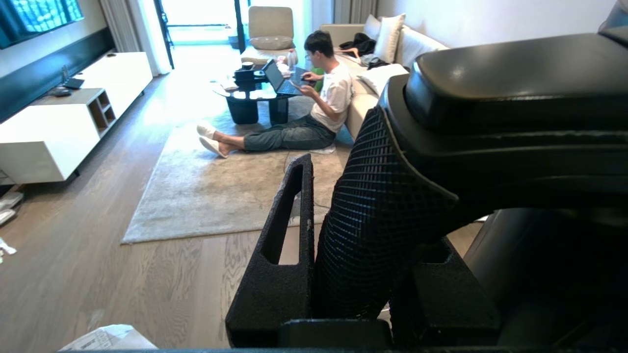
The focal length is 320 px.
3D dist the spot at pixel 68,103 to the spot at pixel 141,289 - 1.6m
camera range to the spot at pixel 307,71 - 2.6m
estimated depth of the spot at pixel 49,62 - 2.6m
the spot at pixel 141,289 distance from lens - 1.6m
